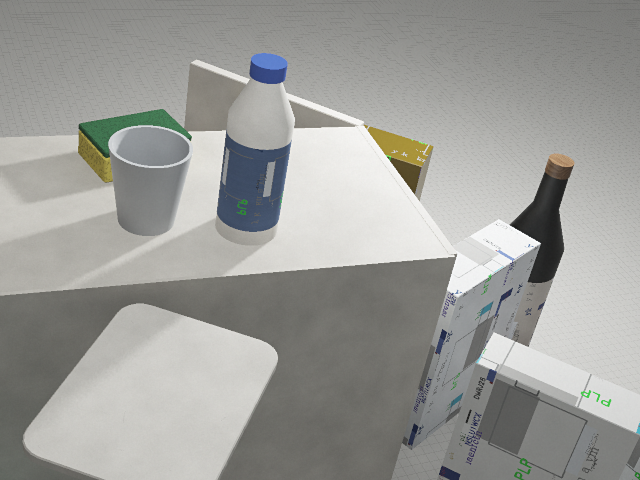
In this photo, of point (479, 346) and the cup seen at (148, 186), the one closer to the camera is the cup seen at (148, 186).
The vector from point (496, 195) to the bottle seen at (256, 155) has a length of 90.3 centimetres.
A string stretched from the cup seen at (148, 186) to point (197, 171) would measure 14.2 centimetres.
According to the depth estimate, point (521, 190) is 166.8 centimetres from the camera.
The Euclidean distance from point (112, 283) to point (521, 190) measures 102.6 centimetres.
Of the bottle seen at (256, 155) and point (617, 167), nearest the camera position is the bottle seen at (256, 155).
